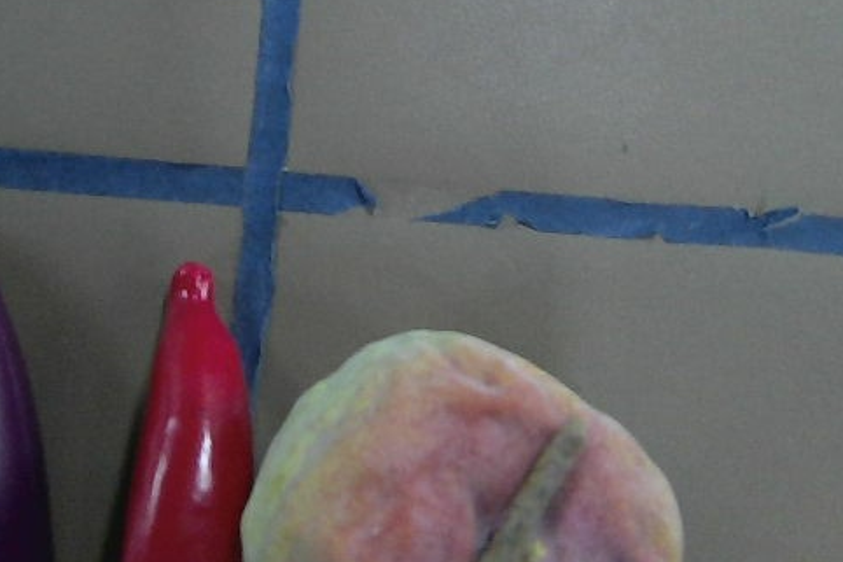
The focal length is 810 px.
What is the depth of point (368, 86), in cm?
20.9
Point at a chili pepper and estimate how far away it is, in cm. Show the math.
Pixel: (195, 461)
Opposite edges: (143, 426), (250, 438)
Size in pixels = √((250 - 143)² + (438 - 426)²) = 108 px
True size ≈ 2.3 cm
Depth = focal length · true size / size in pixels = 810 · 2.3 / 108 = 17.2 cm
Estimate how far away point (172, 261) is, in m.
0.198
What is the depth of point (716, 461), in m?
0.197
